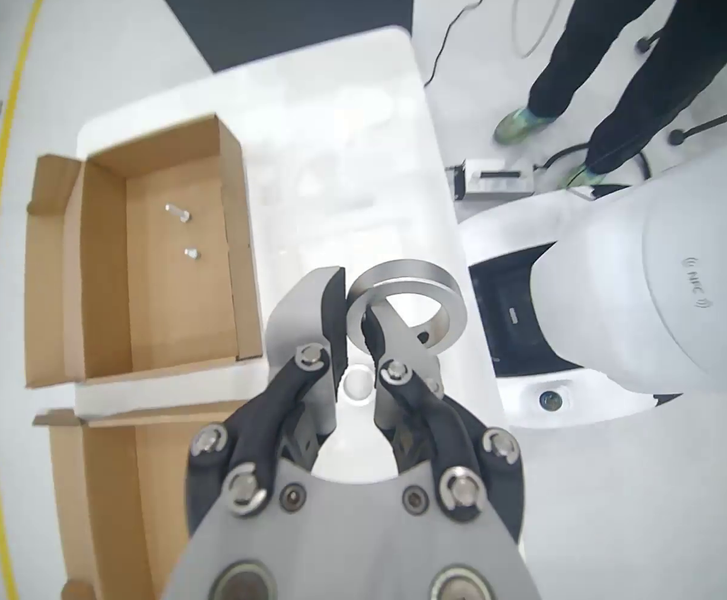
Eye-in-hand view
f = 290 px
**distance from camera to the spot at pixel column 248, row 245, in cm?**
Roughly 39.2 cm

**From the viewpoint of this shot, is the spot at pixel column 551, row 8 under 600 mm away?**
No

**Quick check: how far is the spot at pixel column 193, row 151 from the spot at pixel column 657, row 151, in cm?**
Roughly 163.3 cm

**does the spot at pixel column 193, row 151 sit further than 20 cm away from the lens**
Yes

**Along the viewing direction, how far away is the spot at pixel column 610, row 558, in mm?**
Roughly 927 mm

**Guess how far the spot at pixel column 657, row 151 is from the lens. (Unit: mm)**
Roughly 1083 mm

